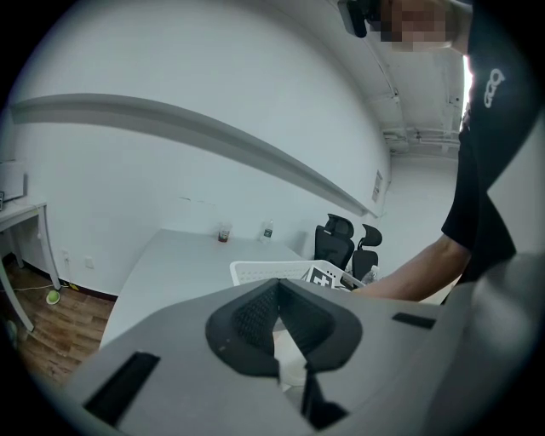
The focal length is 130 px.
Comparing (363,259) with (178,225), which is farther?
(363,259)

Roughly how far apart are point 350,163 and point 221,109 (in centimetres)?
142.5

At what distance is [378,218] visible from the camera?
8.003ft

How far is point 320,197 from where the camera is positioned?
1428mm

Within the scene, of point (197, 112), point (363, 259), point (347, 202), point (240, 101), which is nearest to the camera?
point (197, 112)

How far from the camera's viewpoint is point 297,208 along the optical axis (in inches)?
50.32

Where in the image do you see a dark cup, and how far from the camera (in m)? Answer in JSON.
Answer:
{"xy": [224, 233], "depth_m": 0.839}

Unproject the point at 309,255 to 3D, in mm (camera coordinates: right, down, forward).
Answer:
(444, 483, 1598)

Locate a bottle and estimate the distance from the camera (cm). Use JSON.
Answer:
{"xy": [267, 230], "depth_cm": 107.3}

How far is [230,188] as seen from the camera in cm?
88.6

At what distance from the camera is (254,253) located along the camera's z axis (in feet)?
2.765

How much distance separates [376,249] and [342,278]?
2.859 meters

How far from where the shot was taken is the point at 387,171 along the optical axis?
2.257 meters

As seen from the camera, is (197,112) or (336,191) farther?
(336,191)

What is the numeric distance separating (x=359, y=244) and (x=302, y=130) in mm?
1045

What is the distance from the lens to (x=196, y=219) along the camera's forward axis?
2.657 feet

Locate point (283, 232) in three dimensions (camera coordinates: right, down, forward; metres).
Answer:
(0.078, 0.141, 1.255)

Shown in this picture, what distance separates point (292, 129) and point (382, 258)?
2993 millimetres

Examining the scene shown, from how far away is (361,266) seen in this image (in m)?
0.818
